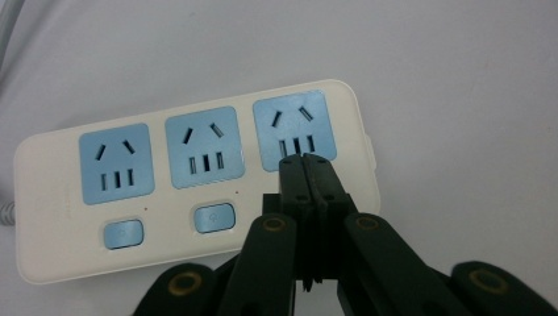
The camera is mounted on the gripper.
[request] Work out how far the point at (223,140) is from the camera's viewpoint. A rough figure will do. Answer in a sentence.
[reply] The point at (223,140) sits about 13 centimetres away.
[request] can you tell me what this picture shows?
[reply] a white power strip with blue socket panels and two blue buttons lies on a pale surface, with a black gripper reaching in from the bottom.
[request] Range to the point at (76,21)? A rough figure will do. Tell me briefly.
[reply] Roughly 18 centimetres.
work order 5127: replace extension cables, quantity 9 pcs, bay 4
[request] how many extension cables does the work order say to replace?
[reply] 9 pcs
[request] Estimate how far from the lens the cream power strip at pixel (199,191) is. A rough figure will do. Tell me briefly.
[reply] 13 centimetres, roughly.
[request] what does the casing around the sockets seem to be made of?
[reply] hard plastic
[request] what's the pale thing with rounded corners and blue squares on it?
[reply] a power strip
